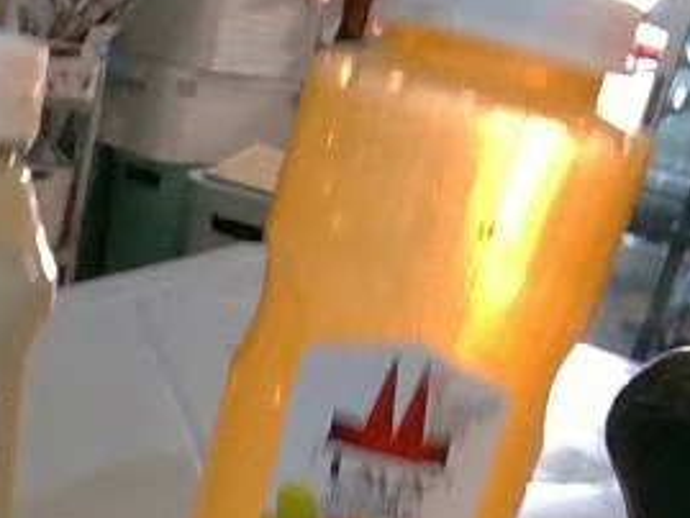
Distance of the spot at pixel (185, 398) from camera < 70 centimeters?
yes
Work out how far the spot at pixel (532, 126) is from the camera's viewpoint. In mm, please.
It's 155 millimeters away.
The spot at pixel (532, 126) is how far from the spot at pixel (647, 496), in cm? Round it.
My estimate is 7 centimeters.
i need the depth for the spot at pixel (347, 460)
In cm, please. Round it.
Its depth is about 16 centimeters.
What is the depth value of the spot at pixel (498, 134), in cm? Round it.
16 centimeters.
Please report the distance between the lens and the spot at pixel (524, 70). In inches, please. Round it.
It's roughly 6 inches from the lens.
